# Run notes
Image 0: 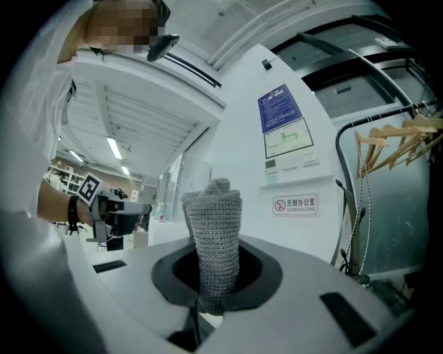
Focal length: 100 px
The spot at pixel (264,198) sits 25 in from the camera.
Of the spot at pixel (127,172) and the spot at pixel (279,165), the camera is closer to the spot at pixel (279,165).
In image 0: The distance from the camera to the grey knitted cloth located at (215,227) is 2 in.
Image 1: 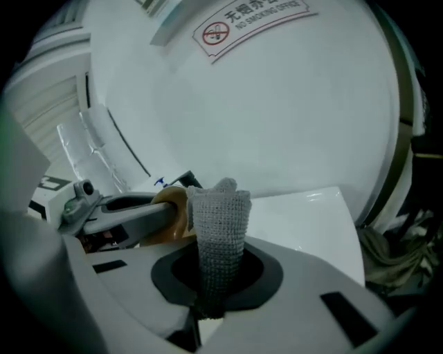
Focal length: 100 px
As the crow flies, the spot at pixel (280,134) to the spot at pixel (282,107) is 2 in.
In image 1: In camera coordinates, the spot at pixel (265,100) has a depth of 7 in.
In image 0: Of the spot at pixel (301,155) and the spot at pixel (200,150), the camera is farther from the spot at pixel (200,150).
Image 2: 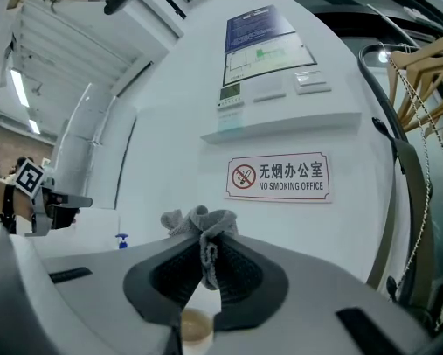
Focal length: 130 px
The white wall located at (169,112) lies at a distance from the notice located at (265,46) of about 21 in.
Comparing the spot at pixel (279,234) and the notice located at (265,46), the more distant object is the notice located at (265,46).
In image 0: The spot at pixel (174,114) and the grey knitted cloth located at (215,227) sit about 83 in from each other.
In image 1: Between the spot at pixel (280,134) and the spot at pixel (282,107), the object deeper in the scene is the spot at pixel (280,134).
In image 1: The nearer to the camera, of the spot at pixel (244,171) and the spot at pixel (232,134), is the spot at pixel (232,134).
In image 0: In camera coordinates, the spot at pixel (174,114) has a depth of 63 in.
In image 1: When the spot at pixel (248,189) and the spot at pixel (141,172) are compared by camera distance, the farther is the spot at pixel (141,172).
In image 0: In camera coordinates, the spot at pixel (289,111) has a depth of 23 in.
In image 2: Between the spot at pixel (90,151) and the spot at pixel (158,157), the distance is 16 in.
